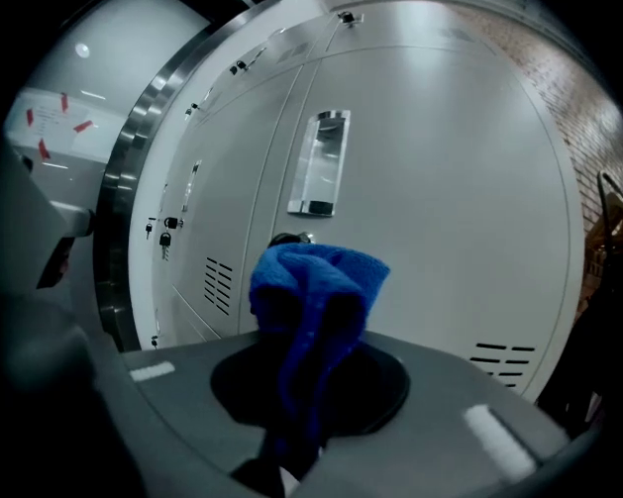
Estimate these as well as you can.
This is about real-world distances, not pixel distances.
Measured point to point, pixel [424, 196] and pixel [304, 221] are 3.5 in apart.
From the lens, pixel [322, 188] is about 4.5 in away.
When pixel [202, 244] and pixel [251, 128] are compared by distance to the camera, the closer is pixel [251, 128].
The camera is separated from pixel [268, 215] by 5.4 in.
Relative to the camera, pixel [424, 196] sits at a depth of 3.2 in.
